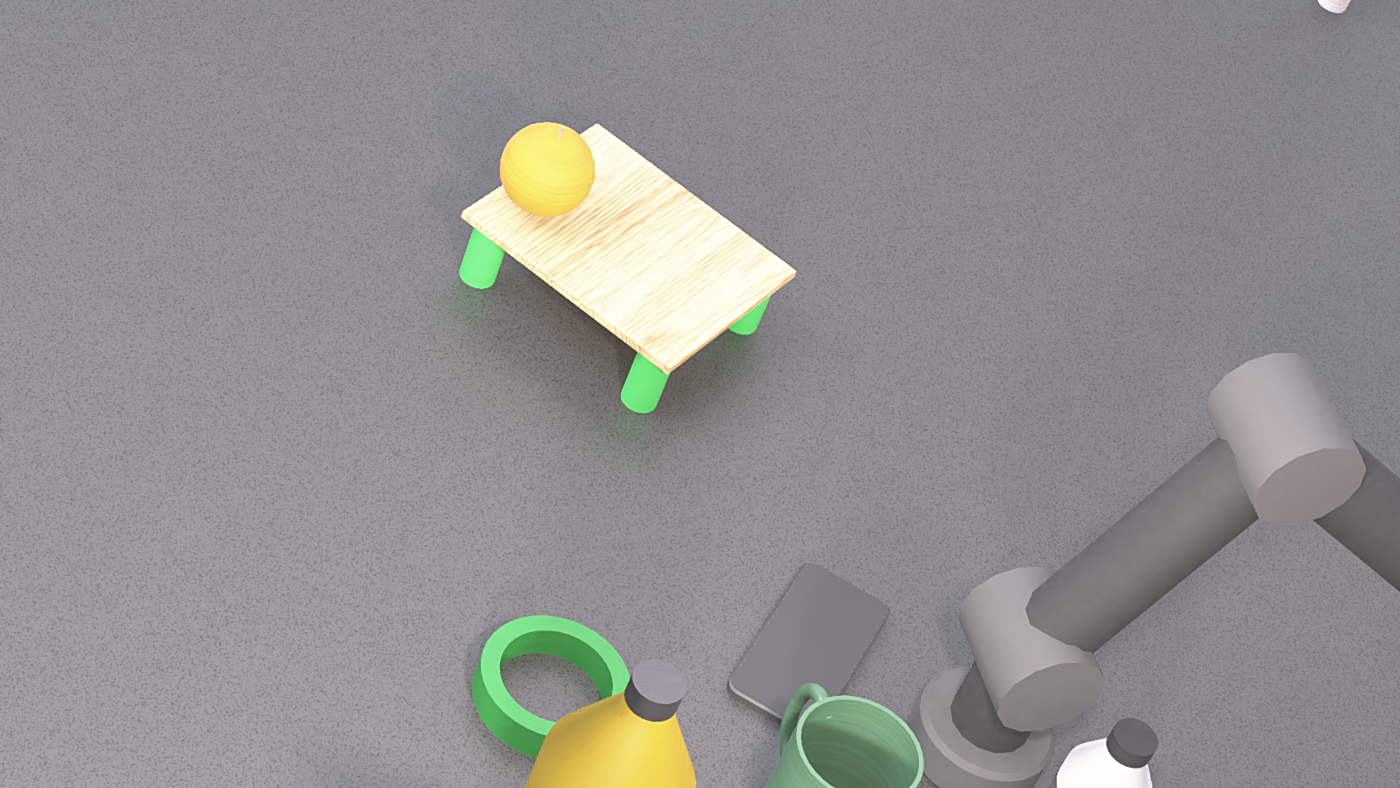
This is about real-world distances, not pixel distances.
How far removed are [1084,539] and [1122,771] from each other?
353 mm

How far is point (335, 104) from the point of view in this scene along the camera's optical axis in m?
2.40

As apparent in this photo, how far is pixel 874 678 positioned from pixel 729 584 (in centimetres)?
11.9

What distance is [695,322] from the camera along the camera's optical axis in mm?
2254

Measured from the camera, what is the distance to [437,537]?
6.960 feet

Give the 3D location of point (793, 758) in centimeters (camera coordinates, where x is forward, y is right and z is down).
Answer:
(194.3, 5.8, 22.5)

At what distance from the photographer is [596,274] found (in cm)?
225.8

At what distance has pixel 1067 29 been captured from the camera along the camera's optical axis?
2749mm

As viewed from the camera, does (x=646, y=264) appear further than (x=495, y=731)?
Yes

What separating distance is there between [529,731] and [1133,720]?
1.254ft

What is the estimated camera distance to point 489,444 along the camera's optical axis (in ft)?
7.20

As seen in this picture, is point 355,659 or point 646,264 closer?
point 355,659

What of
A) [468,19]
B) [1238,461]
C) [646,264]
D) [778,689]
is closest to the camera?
[1238,461]

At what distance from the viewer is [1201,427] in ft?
7.99

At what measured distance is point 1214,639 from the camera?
2.28 m

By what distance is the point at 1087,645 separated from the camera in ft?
6.62

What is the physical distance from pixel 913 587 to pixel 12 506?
627 millimetres

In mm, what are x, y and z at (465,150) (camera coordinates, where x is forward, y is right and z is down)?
(2402, -179, -186)

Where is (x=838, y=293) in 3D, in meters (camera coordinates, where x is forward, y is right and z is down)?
(2.416, 0.106, -0.077)

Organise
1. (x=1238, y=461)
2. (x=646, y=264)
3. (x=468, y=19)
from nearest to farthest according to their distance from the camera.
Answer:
(x=1238, y=461)
(x=646, y=264)
(x=468, y=19)

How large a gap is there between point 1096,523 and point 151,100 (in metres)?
0.77

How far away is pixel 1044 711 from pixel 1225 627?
0.29m

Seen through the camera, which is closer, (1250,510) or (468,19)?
(1250,510)
